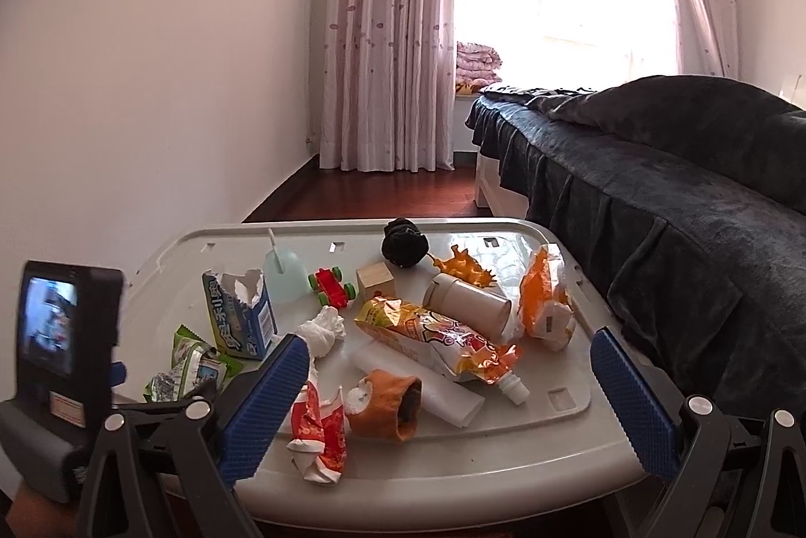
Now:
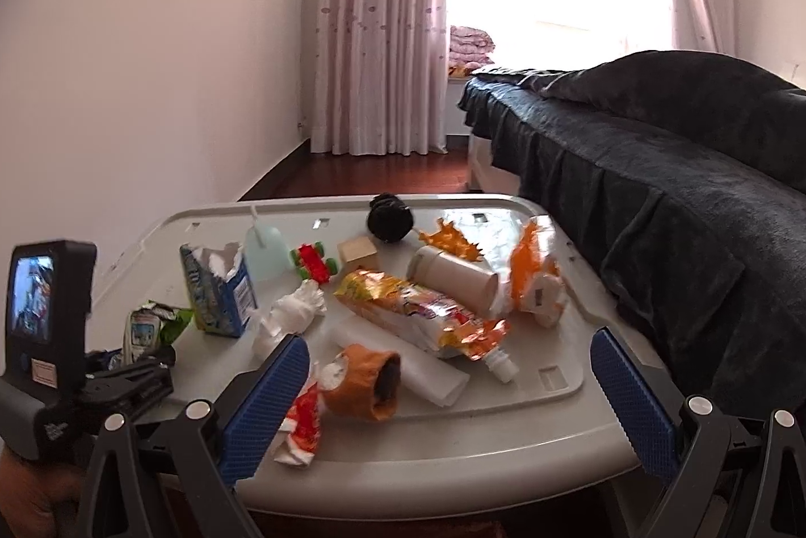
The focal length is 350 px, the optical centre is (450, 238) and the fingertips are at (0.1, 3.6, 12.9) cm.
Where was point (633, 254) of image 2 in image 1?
[638, 280]
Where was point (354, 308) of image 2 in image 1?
[373, 333]
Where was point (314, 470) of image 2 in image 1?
[341, 487]
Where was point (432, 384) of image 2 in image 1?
[450, 406]
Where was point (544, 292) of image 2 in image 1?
[554, 320]
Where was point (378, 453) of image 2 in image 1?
[400, 470]
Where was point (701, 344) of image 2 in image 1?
[701, 367]
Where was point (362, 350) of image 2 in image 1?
[386, 376]
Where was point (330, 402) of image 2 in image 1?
[355, 424]
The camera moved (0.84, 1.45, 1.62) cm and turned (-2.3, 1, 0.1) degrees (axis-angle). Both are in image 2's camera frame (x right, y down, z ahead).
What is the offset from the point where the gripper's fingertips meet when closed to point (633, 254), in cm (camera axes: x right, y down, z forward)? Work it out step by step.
Match in image 1: (638, 280)
Lens distortion: too large to triangulate
Depth ≈ 30.9 cm
Right of the camera ≈ 17.9 cm
Down from the camera ≈ 1.6 cm
Offset = (right, down, depth) − fingertips = (17.9, 1.6, 30.9) − (0.1, 3.6, 12.9) = (17.8, -2.0, 18.0) cm
Is that point where the fingertips would close? no
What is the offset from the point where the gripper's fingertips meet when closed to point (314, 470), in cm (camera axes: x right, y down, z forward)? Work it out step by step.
Match in image 1: (341, 487)
Lens distortion: too large to triangulate
Depth ≈ 16.8 cm
Right of the camera ≈ -8.4 cm
Down from the camera ≈ 14.3 cm
Offset = (right, down, depth) − fingertips = (-8.4, 14.3, 16.8) − (0.1, 3.6, 12.9) = (-8.5, 10.7, 3.9) cm
Is that point where the fingertips would close? no
